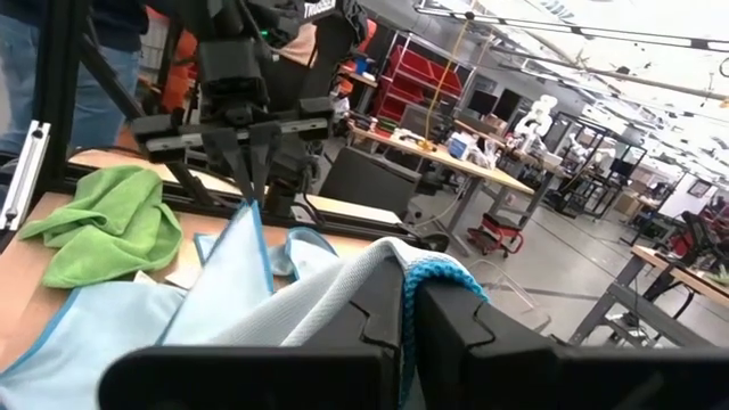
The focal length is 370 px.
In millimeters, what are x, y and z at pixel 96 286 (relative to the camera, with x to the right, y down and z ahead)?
(-303, 88, 409)

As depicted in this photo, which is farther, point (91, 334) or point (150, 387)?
point (91, 334)

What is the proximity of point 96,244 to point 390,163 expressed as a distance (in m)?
1.981

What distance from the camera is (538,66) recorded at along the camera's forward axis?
17.126ft

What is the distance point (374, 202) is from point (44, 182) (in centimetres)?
184.6

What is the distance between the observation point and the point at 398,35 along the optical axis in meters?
5.061

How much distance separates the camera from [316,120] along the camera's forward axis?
0.371 meters

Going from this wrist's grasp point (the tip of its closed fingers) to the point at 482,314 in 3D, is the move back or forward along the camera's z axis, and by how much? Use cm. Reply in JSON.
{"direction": "back", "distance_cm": 4.1}

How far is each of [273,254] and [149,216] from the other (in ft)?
0.624

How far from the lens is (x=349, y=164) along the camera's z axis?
7.549ft

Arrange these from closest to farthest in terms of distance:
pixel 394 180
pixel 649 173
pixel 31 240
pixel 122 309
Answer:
pixel 122 309, pixel 31 240, pixel 394 180, pixel 649 173

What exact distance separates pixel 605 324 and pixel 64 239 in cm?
305.4

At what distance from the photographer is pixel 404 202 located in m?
2.272

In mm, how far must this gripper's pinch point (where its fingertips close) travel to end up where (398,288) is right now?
28

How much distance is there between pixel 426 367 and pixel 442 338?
16 millimetres

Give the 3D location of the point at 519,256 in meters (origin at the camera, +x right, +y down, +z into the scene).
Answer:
(1.586, 0.507, 3.788)

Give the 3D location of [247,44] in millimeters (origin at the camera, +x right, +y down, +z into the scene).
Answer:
(-101, -139, 312)

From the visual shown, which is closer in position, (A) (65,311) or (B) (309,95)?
(A) (65,311)

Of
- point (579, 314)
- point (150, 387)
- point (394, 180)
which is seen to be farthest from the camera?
point (579, 314)

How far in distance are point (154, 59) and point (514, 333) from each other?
2717 mm

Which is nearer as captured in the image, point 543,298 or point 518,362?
point 518,362

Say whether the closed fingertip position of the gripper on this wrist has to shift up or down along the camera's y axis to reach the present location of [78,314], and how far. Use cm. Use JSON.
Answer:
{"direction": "down", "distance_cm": 9.1}

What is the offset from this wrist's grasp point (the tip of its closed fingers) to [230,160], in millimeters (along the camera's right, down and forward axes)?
(-134, -62, 226)

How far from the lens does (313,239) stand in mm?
682

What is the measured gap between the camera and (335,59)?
25.17 inches

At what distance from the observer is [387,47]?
511.7 centimetres

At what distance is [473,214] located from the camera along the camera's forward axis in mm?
3931
